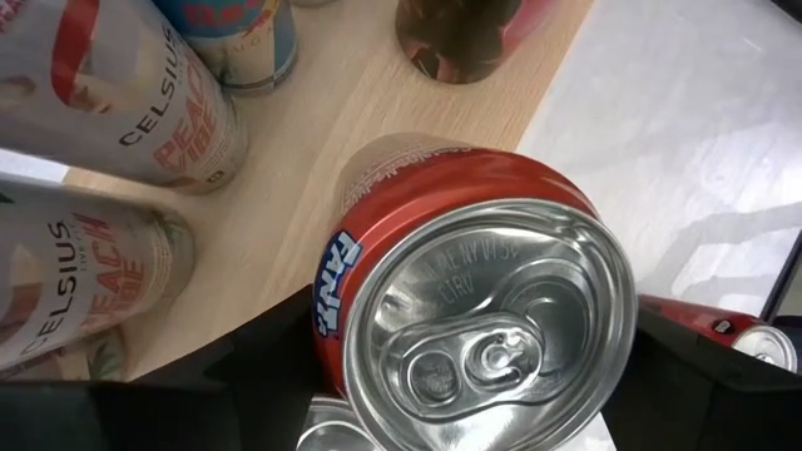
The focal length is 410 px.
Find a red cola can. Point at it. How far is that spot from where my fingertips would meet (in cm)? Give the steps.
Where the fingertips would meet: pixel (442, 300), depth ≈ 11.0 cm
Red cola can: pixel (474, 307), depth ≈ 7.2 cm
Ahead = object depth - fingertip depth = 7.2 - 11.0 = -3.8 cm
Right of the fingertips ≈ 0.2 cm
Down from the fingertips ≈ -0.5 cm
Straight-line distance = √(ahead² + right² + down²) = √((-3.8)² + 0.2² + (-0.5)²) = 3.8 cm
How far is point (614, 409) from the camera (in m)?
0.082
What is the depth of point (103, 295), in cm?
12.4
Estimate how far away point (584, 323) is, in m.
0.075
